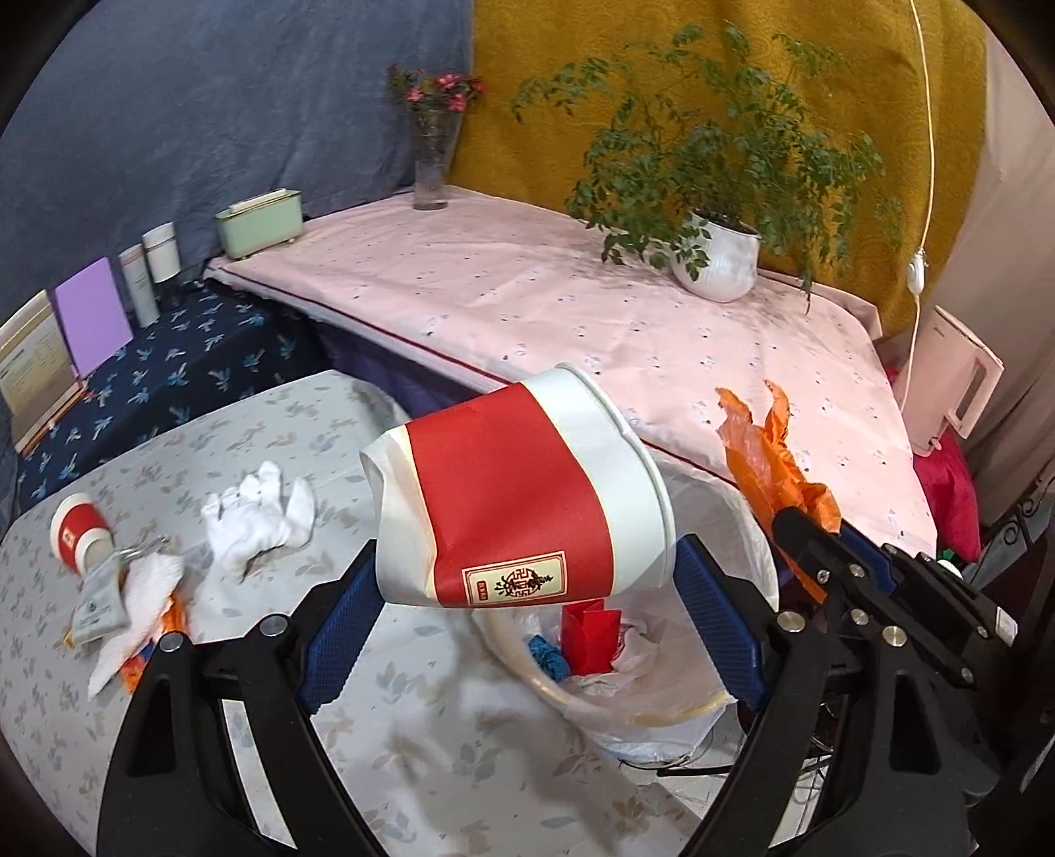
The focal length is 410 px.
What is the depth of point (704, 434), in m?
0.36
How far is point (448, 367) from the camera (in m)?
0.44
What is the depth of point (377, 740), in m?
0.18
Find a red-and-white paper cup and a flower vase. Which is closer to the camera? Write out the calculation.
Red-and-white paper cup: at (525, 492), depth ~ 11.3 cm
Flower vase: at (434, 126), depth ~ 80.2 cm
Comparison: 11.3 < 80.2
Closer to the camera: red-and-white paper cup
